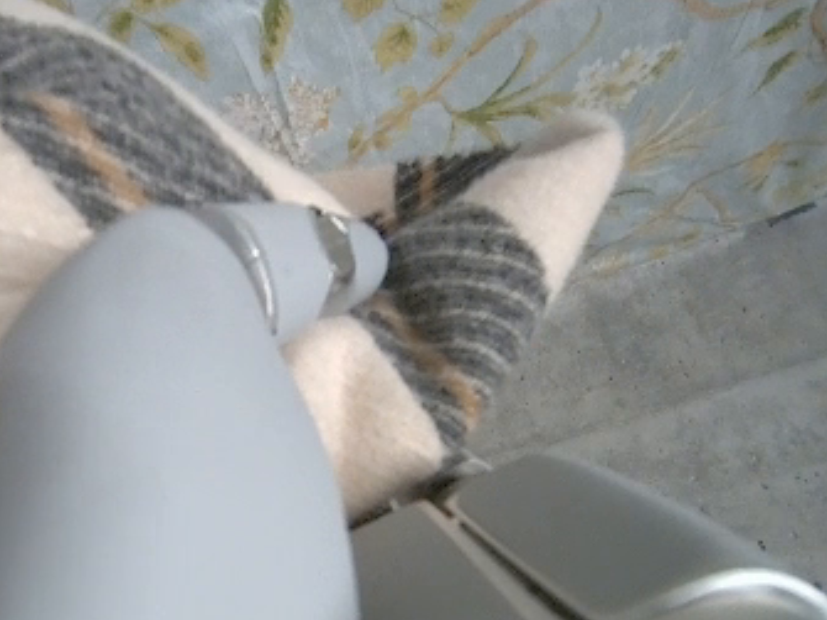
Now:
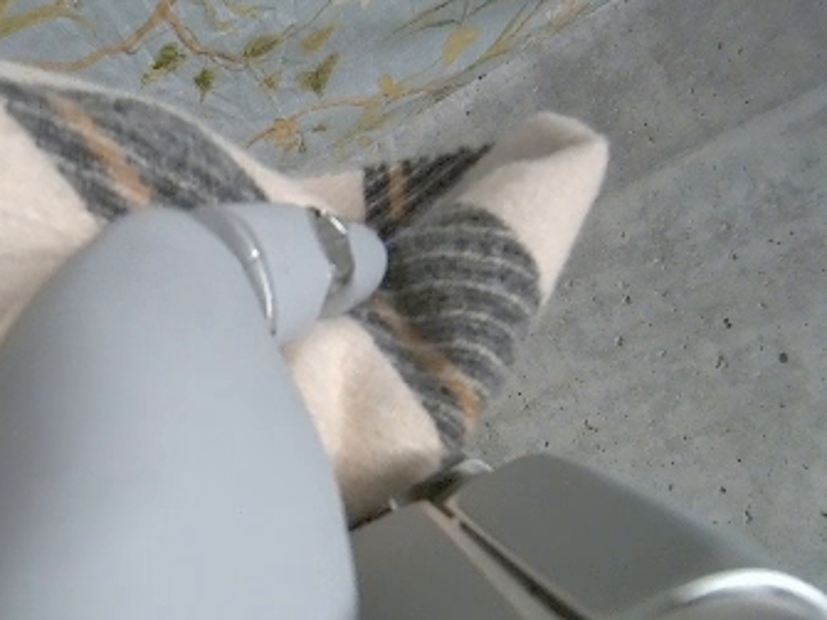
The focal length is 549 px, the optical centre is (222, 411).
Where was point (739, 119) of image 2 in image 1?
[750, 365]
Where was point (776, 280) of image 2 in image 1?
[788, 507]
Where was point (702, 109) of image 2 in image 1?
[717, 351]
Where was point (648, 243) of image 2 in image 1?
[670, 454]
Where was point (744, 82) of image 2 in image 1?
[753, 336]
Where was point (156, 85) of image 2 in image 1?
hidden
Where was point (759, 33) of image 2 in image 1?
[765, 300]
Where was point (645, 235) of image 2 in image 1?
[668, 447]
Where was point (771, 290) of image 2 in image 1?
[784, 515]
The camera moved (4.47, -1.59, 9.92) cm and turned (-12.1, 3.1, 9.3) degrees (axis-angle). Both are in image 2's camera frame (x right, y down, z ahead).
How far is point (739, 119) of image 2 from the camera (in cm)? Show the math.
Same point in image 1: (750, 365)
Lens distortion: small, but non-square pixels can throw off triangulation
Depth by eye ~ 59.6 cm
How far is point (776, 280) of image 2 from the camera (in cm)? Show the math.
Same point in image 1: (788, 507)
Lens distortion: small, but non-square pixels can throw off triangulation
Depth by eye ~ 58.5 cm
